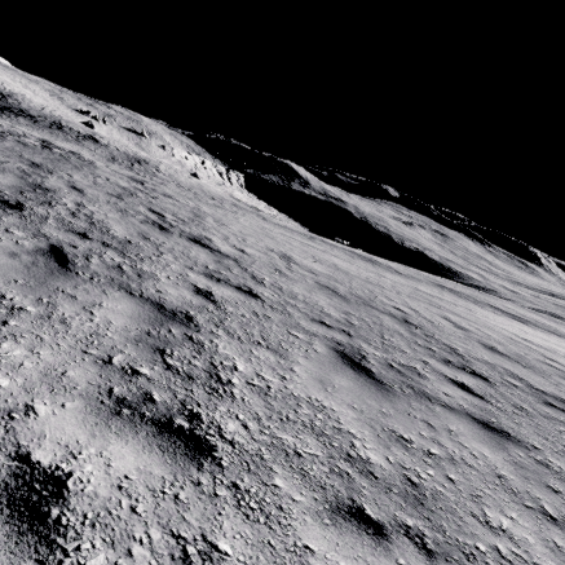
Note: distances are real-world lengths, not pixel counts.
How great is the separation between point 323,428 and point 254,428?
0.73m

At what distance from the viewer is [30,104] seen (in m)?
77.4

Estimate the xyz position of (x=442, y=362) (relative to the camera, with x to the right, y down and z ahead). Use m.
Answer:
(2.72, 1.39, 7.08)

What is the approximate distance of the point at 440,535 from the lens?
287 cm

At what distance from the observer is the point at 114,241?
22.6 feet

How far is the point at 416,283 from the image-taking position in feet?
148

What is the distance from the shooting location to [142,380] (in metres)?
3.36

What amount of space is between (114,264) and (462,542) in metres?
5.13

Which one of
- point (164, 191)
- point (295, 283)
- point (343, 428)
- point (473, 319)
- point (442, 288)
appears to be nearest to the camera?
point (343, 428)

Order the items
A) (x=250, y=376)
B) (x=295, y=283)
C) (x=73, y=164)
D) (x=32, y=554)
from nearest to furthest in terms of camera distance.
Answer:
(x=32, y=554) < (x=250, y=376) < (x=295, y=283) < (x=73, y=164)

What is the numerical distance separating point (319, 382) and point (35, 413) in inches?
113

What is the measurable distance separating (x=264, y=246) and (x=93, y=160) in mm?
9682

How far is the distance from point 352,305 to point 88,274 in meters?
5.35

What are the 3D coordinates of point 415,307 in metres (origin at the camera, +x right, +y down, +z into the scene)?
(3.70, 0.73, 11.70)

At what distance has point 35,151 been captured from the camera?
12.7m

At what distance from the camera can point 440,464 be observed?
381cm

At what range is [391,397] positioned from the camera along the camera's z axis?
488 centimetres

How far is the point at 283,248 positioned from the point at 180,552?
11.4 m

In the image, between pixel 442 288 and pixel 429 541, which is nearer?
pixel 429 541

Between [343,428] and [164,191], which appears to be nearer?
[343,428]

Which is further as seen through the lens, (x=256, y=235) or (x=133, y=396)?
(x=256, y=235)

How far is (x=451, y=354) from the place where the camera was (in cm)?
779

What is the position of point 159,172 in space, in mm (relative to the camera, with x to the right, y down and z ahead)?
(-18413, -16183, 62304)
